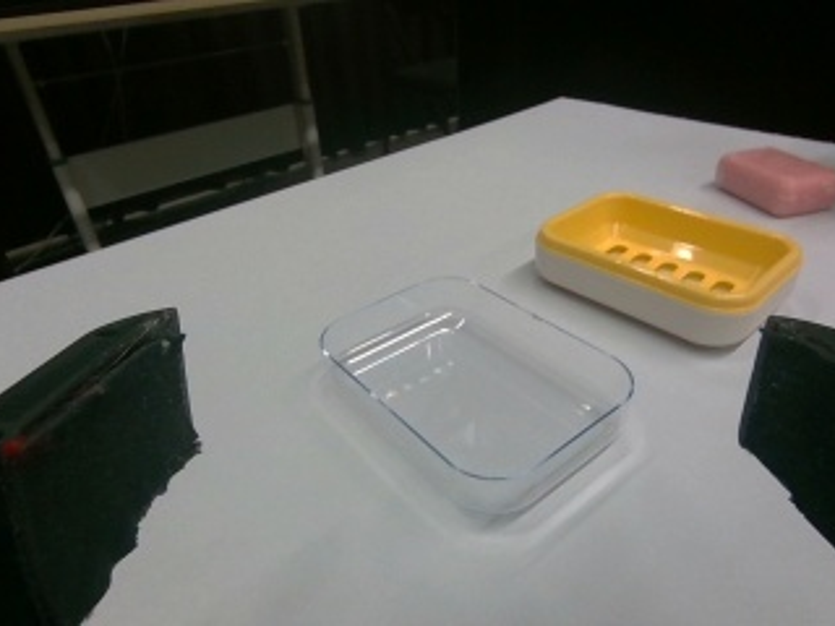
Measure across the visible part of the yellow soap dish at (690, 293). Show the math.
Actual size ≈ 13.0 cm
Edge pixels: (538, 234), (777, 299)
Size in the image = √((777 − 538)² + (299 − 234)²) = 248 px
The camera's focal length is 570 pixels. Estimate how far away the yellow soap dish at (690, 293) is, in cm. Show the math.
Distance = focal length × actual size ÷ size in the image = 570 × 13.0 ÷ 248 = 29.9 cm
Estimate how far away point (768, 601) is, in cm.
18.7
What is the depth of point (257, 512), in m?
0.230
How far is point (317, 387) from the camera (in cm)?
29.3
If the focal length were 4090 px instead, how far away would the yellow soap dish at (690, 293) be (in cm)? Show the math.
Distance = focal length × actual size ÷ size in the image = 4090 × 13.0 ÷ 248 = 214.4 cm
